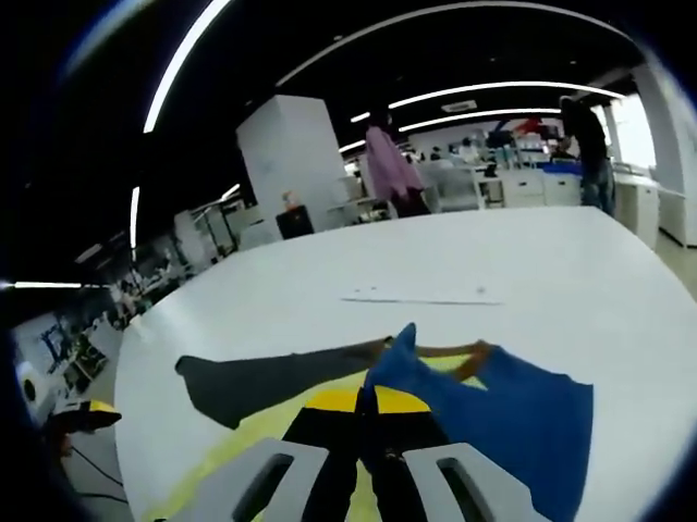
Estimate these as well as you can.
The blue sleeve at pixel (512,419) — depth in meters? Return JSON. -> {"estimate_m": 0.135}
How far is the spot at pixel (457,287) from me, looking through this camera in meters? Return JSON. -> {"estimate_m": 0.355}
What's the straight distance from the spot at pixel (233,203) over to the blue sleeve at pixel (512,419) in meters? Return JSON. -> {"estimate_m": 5.716}
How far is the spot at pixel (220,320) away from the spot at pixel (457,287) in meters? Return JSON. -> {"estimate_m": 0.565}
